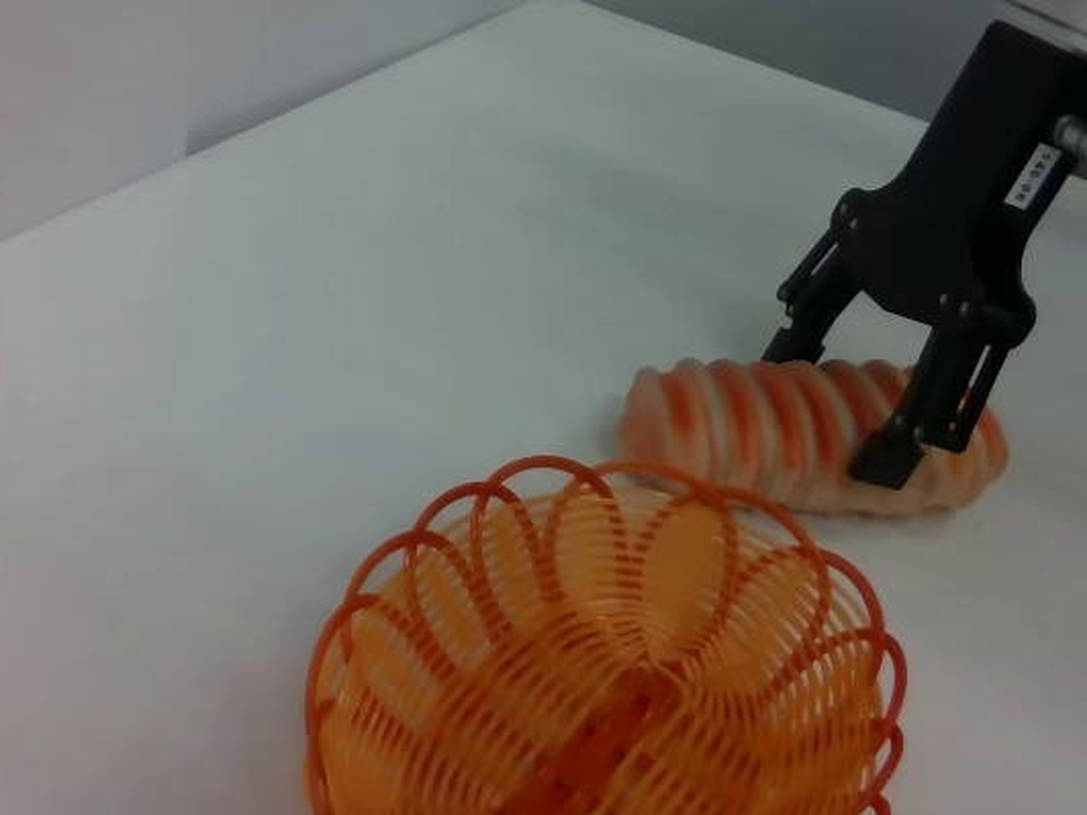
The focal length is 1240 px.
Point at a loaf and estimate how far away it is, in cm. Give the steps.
Pixel: (740, 423)
Edges: (813, 366), (813, 513)
Size in pixels = 513 - 366 = 147 px
Actual size ≈ 5.3 cm
Distance from the camera = focal length × actual size / size in pixels = 1240 × 5.3 / 147 = 44.7 cm
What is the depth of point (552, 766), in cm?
35.1
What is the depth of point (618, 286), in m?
0.572
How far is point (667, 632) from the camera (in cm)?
39.1
